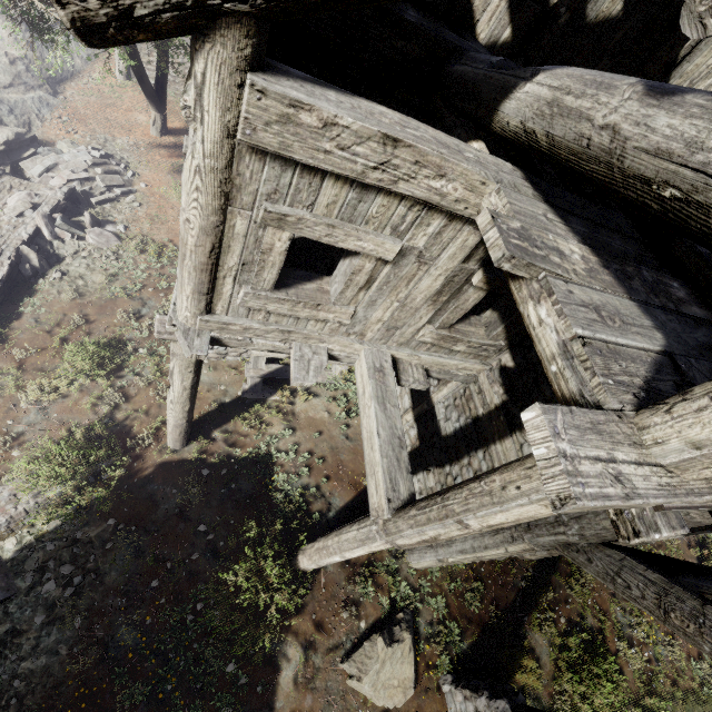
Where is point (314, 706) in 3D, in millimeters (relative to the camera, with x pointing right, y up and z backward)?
(-666, -5604, -5684)

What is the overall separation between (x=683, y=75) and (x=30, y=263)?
1507 centimetres

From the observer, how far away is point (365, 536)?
4348mm

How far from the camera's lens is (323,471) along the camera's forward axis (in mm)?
7863

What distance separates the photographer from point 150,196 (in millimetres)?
12438

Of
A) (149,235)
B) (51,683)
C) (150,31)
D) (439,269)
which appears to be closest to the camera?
(150,31)

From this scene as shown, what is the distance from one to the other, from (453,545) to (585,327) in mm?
5074

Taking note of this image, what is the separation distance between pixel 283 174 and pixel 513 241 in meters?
1.85

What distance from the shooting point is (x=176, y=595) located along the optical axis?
6.07 metres

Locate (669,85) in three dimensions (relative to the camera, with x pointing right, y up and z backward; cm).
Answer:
(176, 152, -200)

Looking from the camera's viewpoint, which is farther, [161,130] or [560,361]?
[161,130]

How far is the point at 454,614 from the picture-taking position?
6.95 metres

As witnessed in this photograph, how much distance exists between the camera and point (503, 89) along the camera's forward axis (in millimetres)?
2975

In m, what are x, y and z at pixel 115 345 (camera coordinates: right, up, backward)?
(-5.66, 0.25, -8.37)

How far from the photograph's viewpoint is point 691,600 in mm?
3408

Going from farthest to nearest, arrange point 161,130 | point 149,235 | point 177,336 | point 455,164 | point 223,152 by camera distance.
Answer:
point 161,130 > point 149,235 > point 177,336 > point 455,164 > point 223,152

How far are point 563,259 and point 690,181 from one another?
0.97 metres

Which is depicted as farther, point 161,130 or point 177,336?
point 161,130

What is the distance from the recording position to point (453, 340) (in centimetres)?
507

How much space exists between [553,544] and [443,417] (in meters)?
2.70

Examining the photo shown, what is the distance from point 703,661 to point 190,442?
12408 millimetres

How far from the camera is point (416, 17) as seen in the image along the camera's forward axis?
397 centimetres

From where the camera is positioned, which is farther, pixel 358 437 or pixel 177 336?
pixel 358 437
